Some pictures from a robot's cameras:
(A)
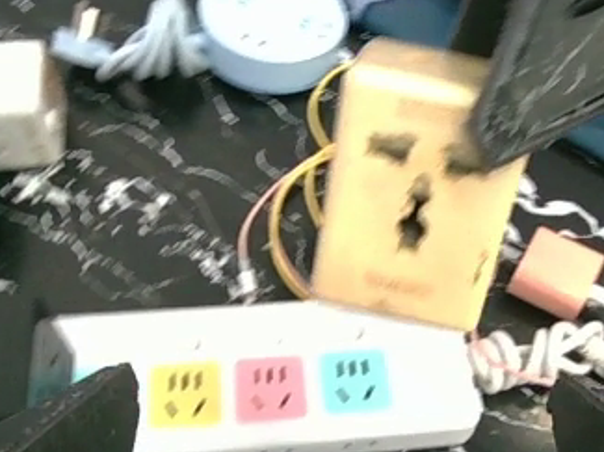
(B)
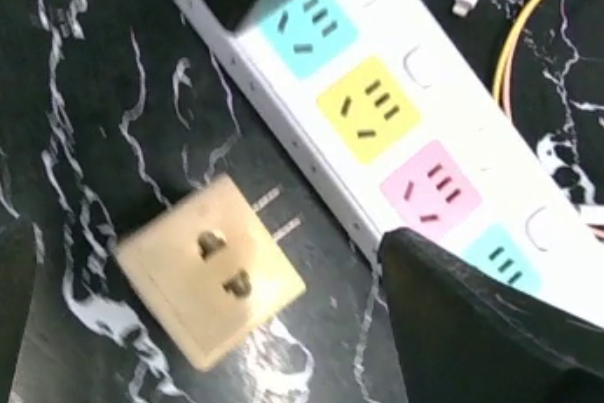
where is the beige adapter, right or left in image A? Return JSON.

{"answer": "right"}

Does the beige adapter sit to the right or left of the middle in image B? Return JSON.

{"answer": "left"}

